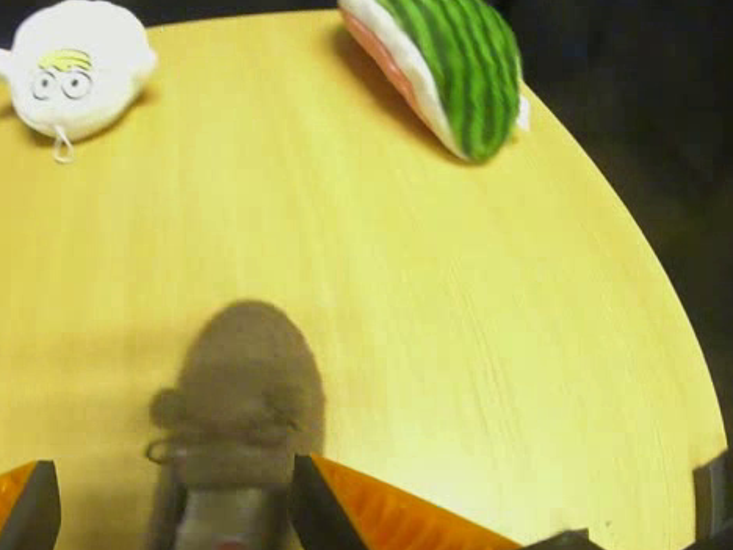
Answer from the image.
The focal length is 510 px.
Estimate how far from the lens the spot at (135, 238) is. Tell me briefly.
Approximately 15.1 inches.
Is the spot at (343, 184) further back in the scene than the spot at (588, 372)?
Yes.
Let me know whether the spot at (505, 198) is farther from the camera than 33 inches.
No.
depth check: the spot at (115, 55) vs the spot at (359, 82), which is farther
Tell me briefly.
I'd go with the spot at (359, 82).
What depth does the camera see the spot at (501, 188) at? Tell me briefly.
Roughly 18.3 inches from the viewpoint.
